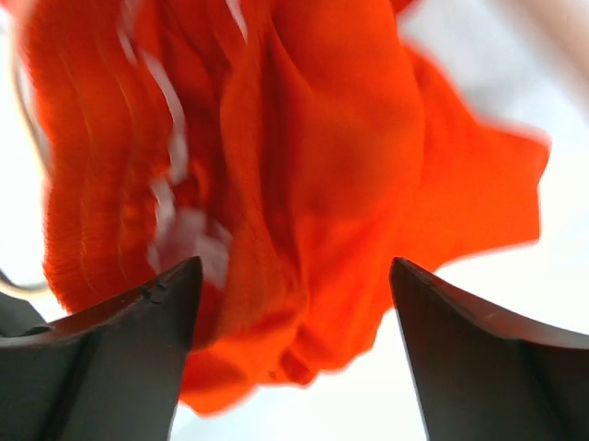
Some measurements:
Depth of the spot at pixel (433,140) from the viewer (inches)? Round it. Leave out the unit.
8
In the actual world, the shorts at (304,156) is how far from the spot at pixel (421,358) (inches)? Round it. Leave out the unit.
4
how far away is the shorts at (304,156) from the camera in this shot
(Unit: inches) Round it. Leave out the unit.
7
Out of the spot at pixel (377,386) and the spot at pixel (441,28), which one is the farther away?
spot at pixel (377,386)
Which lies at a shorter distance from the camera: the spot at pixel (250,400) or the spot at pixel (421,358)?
spot at pixel (421,358)
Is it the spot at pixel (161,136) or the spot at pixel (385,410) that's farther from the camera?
spot at pixel (385,410)
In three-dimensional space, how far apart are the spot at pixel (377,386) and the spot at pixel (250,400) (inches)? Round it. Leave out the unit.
5
